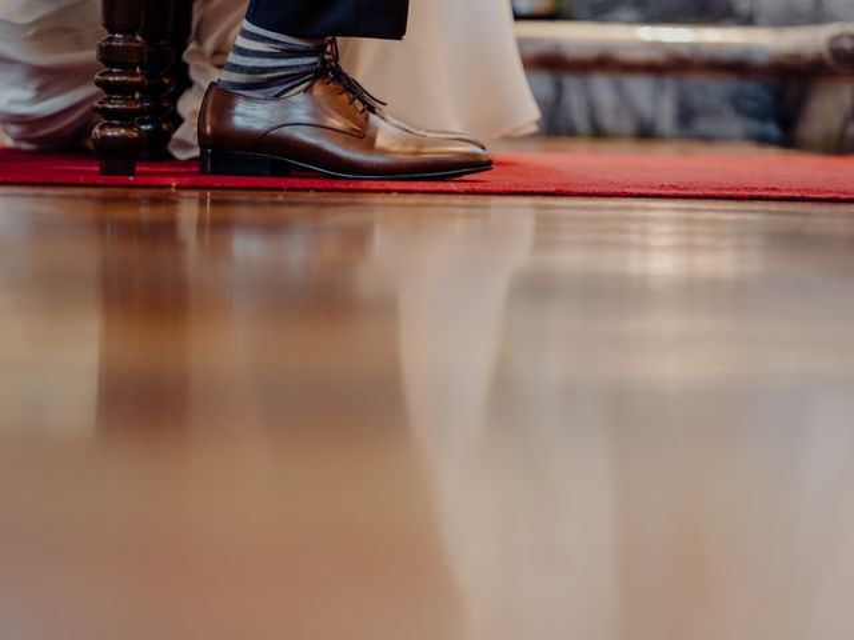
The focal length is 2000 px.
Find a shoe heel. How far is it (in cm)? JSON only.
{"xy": [234, 163], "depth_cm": 208.8}
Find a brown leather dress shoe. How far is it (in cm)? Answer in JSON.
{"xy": [322, 136], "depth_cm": 203.8}
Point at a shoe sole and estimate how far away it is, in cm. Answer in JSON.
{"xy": [287, 166], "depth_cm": 208.7}
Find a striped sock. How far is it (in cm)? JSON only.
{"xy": [270, 63], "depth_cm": 203.5}
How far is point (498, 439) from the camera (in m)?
1.082
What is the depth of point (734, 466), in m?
1.061
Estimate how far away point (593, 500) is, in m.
1.026
